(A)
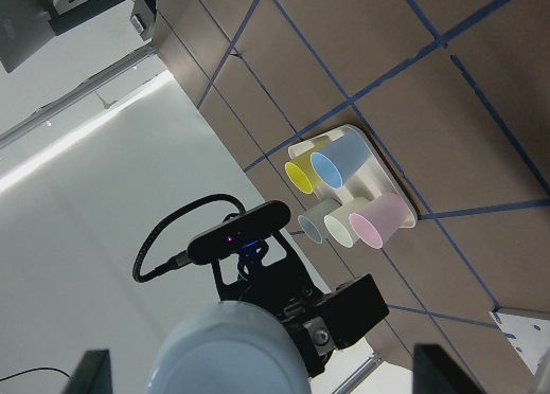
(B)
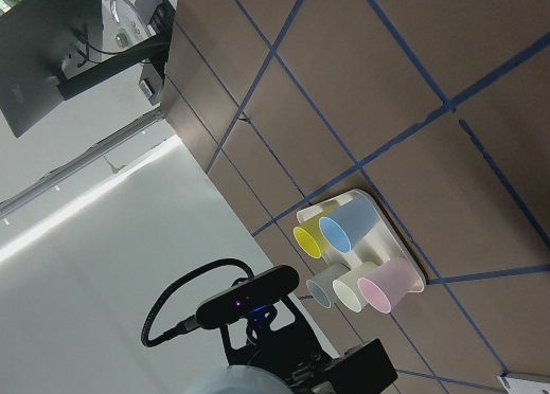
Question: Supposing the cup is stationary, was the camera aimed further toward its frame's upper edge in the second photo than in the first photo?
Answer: Yes

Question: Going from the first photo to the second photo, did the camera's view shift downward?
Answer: No

